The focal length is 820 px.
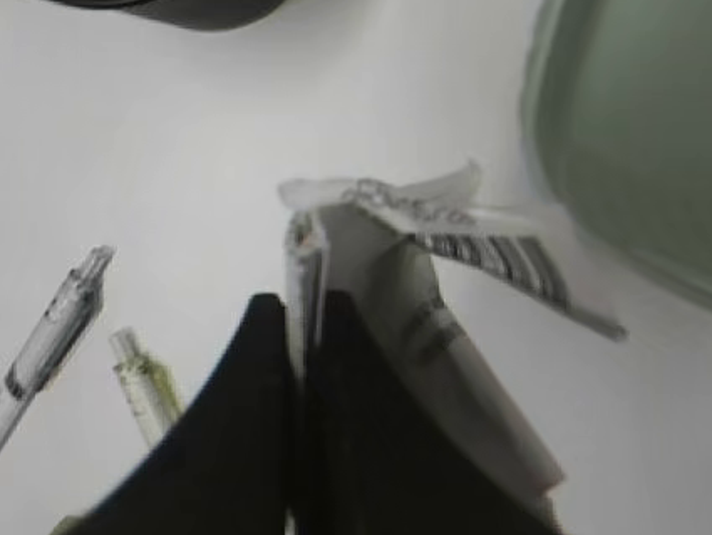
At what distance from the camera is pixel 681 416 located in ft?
0.979

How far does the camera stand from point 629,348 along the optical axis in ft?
0.966

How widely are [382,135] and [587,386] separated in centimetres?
11.3

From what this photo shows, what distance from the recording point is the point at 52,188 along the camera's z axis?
29.7cm

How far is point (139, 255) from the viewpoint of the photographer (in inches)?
11.84

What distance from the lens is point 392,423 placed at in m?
0.086

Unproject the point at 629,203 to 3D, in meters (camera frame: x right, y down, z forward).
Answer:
(0.085, -0.020, 0.262)

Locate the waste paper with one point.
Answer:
(424, 269)

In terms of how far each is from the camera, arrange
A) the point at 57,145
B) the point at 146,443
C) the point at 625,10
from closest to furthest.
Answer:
the point at 625,10 → the point at 57,145 → the point at 146,443

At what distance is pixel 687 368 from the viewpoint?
0.294 m

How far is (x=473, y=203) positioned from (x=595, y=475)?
0.349ft

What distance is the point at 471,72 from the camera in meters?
0.276

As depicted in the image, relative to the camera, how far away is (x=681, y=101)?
27.6cm

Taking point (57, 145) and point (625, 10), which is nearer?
point (625, 10)

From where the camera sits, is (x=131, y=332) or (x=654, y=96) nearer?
(x=654, y=96)

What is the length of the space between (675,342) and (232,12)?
186 millimetres

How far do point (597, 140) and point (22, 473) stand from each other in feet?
0.814

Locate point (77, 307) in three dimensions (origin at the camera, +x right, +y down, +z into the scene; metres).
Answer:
(-0.102, 0.015, 0.300)
